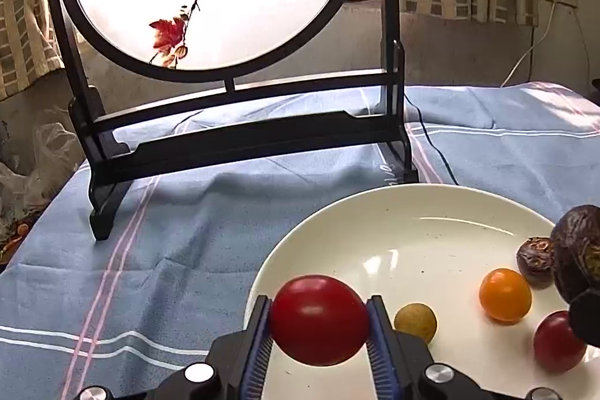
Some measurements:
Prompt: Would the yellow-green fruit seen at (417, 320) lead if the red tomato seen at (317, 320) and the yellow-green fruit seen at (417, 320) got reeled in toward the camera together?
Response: no

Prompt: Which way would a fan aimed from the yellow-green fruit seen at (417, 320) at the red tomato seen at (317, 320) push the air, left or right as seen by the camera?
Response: left

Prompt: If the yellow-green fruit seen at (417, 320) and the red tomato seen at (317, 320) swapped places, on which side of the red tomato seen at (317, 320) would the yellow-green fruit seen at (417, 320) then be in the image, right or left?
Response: left

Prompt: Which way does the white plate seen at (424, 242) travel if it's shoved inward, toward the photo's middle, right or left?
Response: left

